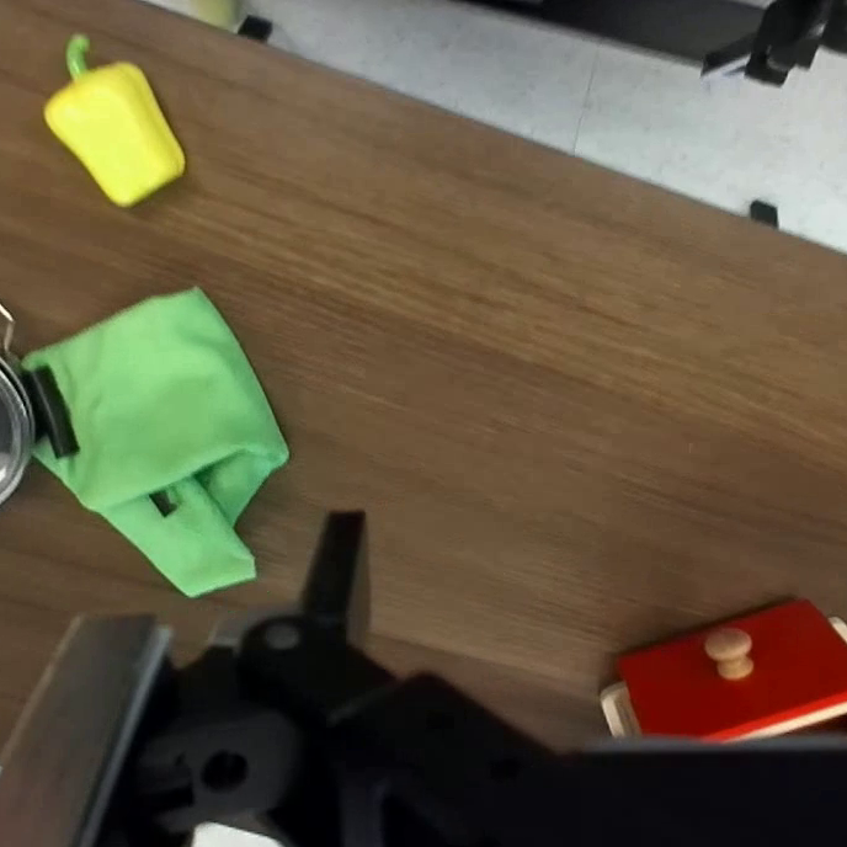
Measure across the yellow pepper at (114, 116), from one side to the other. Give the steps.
Physical size ≈ 5.0 cm
Edges: (72, 153), (151, 85)
Apparent size = sqrt((151 - 72)^2 + (153 - 85)^2) = 104 px
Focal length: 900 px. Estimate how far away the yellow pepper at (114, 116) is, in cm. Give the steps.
Depth = focal length * physical size / apparent size = 900 * 5.0 / 104 = 43.3 cm
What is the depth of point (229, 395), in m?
0.475
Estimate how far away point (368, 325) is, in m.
0.479
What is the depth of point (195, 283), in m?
0.476
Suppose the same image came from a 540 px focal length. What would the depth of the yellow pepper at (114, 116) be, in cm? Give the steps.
Depth = focal length * physical size / apparent size = 540 * 5.0 / 104 = 26.0 cm
